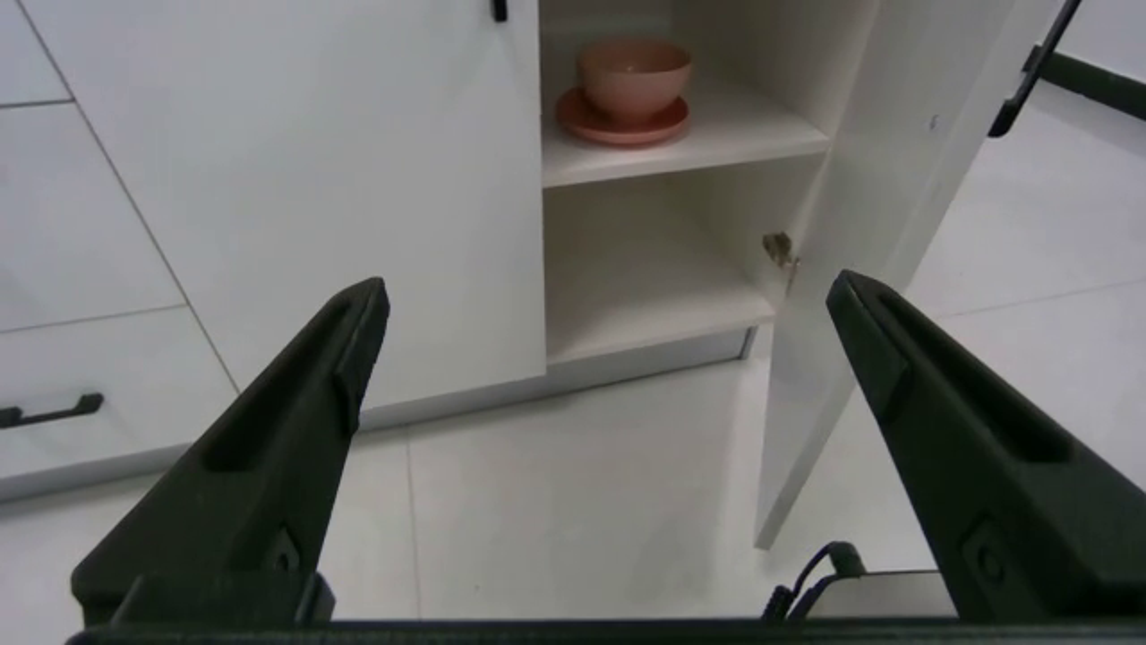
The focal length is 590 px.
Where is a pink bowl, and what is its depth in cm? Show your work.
Position in the image: (631, 90)
Edges: (582, 82), (686, 82)
Size in the image = 686 - 582 = 104 px
Real size ≈ 12.3 cm
Distance = focal length × real size / size in the image = 590 × 12.3 / 104 = 69.8 cm
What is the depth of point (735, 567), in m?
0.736
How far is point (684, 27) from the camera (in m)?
0.998
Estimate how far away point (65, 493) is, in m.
0.791
